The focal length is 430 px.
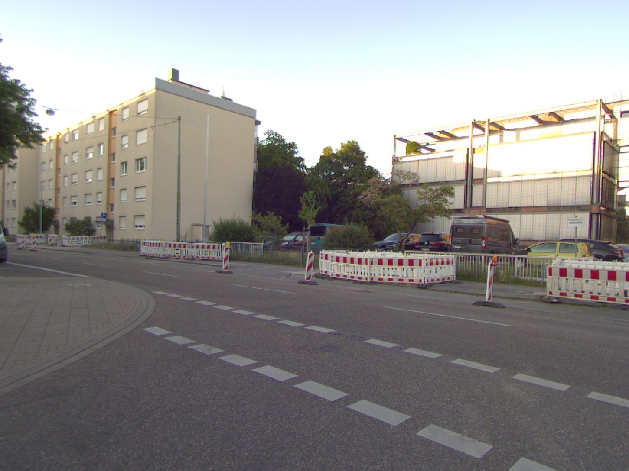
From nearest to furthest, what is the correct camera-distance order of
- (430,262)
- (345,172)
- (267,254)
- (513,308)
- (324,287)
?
1. (513,308)
2. (324,287)
3. (430,262)
4. (267,254)
5. (345,172)

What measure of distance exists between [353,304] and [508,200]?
49897 millimetres

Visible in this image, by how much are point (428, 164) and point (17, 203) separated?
61.5m

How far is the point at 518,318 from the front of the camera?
8624 millimetres

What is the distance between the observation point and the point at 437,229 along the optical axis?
5950 cm

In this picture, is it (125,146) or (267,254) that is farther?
(125,146)

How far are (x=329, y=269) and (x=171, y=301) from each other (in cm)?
1051

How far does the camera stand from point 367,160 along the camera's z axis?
5961 cm

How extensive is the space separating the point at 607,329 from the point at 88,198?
5517 centimetres

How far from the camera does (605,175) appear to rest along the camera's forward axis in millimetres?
50330

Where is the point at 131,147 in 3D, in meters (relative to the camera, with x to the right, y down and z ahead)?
(-18.84, -8.65, 43.30)

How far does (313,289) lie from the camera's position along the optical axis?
12.3 metres

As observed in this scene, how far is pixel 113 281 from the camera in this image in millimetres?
11515

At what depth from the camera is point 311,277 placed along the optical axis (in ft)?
54.3

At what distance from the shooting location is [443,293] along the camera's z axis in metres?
13.4

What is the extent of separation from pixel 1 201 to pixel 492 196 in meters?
77.3

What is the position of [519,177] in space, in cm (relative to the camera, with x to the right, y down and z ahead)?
(2459, -665, 5246)

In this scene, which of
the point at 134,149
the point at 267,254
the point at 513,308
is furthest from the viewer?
the point at 134,149

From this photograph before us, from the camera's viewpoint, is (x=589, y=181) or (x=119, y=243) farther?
(x=589, y=181)

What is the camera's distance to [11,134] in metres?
17.1

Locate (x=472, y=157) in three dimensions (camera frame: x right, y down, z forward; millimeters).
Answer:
(20710, -9830, 57161)

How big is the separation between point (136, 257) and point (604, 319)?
22608 mm

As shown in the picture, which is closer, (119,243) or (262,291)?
(262,291)
